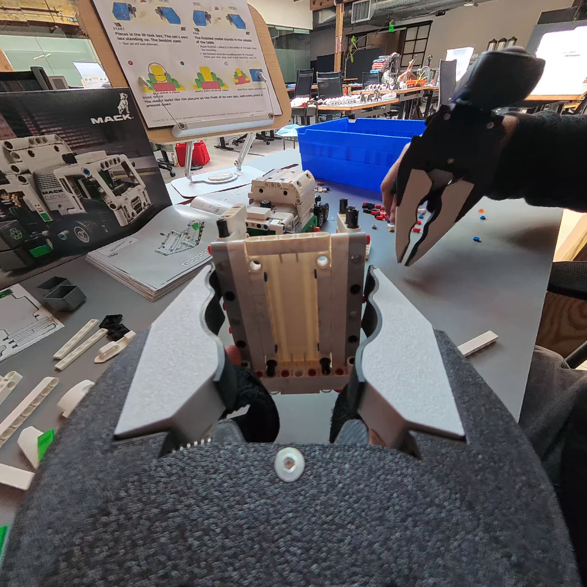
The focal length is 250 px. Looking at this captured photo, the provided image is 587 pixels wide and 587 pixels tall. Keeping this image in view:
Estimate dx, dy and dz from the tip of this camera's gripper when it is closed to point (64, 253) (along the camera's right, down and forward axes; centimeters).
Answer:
(-33.0, -4.3, 20.2)

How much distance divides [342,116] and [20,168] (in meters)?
3.870

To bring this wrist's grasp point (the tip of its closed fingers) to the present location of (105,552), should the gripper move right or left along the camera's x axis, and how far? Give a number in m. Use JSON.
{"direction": "left", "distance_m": 0.030}

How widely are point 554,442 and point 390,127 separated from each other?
0.673m

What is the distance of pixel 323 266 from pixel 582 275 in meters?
0.458

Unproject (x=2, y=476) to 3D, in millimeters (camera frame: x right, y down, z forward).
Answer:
(-182, 115, 154)

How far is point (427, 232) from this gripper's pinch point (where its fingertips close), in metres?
0.199

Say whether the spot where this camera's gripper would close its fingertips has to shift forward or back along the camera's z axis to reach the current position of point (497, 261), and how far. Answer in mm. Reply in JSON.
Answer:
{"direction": "forward", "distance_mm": 161}

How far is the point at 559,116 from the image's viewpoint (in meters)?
0.289

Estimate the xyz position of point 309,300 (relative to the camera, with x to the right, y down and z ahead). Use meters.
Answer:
(0.008, 0.003, 0.126)

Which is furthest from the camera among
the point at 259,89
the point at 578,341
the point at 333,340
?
the point at 578,341

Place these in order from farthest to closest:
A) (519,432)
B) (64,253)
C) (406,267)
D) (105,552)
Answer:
(64,253), (406,267), (519,432), (105,552)

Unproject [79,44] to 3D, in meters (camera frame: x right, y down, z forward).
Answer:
(-3.706, -4.320, 4.268)

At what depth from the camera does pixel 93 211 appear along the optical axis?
364 mm

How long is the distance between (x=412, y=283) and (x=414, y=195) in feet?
0.320

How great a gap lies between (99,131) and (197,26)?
0.314m

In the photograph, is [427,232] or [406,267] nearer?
[427,232]

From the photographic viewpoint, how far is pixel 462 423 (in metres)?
0.061

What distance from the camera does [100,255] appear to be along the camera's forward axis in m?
0.361

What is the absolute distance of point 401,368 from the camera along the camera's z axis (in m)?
0.075

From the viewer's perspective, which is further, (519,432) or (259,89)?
(259,89)

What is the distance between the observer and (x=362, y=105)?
9.181 ft

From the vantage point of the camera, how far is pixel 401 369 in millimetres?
75

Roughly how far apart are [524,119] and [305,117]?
327.7 cm

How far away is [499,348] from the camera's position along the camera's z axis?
0.216 meters

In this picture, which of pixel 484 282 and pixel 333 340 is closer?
pixel 333 340

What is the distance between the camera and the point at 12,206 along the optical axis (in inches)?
11.79
